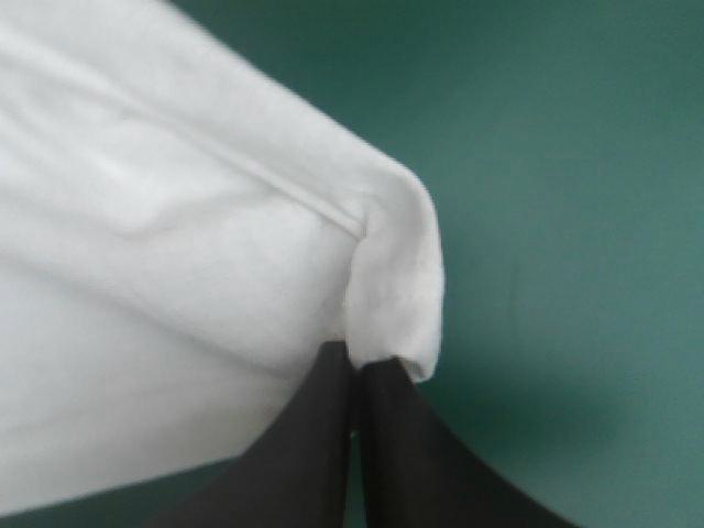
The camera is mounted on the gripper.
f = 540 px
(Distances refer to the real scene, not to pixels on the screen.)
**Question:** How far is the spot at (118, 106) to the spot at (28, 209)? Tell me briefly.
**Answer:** Roughly 3.0 centimeters in a straight line.

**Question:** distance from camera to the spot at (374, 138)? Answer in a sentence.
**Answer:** Its depth is about 13.0 centimeters.

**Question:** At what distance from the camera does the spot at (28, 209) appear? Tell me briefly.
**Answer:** Somewhere near 12.1 centimeters.

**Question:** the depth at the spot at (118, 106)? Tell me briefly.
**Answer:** Roughly 12.4 centimeters from the viewpoint.

